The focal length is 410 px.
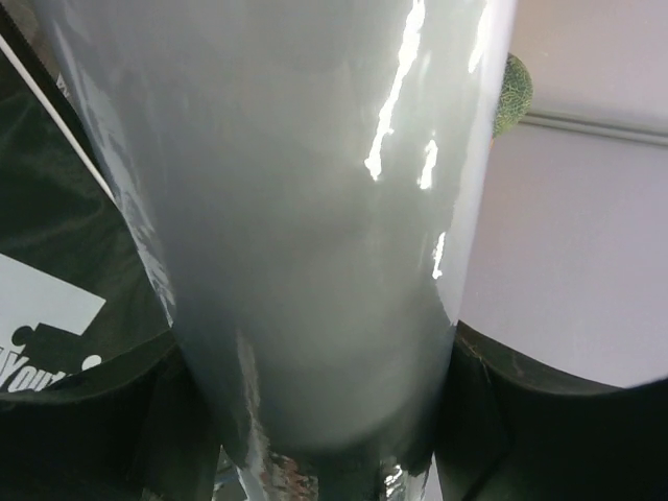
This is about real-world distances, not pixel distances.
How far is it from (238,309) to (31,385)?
0.750ft

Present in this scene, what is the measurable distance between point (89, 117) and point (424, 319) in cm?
6.6

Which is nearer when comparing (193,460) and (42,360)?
(193,460)

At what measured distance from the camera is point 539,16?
660 mm

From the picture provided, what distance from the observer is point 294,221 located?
2.41 inches

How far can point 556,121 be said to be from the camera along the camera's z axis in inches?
35.08

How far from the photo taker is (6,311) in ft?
0.673

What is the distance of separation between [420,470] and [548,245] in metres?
0.860

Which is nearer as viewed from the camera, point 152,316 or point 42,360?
point 42,360

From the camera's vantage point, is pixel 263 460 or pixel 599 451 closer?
pixel 599 451

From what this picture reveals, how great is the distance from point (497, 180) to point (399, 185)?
94.8 centimetres

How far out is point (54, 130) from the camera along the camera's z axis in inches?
7.79

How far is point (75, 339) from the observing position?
0.797ft

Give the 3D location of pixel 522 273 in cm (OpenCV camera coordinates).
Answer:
(39.4, 4.5, 86.0)

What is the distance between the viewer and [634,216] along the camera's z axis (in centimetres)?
80.3

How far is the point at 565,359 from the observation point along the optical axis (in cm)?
79.2

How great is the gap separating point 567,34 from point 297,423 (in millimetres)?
813

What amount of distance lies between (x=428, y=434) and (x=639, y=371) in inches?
33.54

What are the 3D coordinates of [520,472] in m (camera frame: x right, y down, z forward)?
(0.030, 0.036, 0.066)

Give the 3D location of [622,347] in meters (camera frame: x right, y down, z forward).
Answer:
(0.540, 0.177, 0.761)

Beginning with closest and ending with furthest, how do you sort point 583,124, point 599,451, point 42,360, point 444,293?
point 599,451 → point 444,293 → point 42,360 → point 583,124

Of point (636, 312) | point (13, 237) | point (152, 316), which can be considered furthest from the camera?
point (636, 312)

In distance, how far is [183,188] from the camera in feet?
0.197
